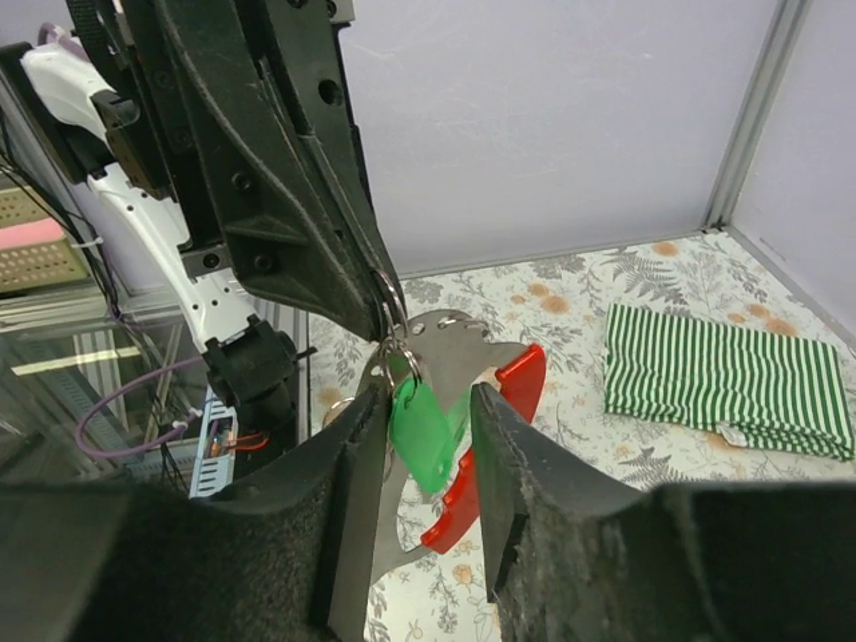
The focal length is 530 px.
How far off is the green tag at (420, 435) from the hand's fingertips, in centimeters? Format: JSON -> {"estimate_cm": 1.4}
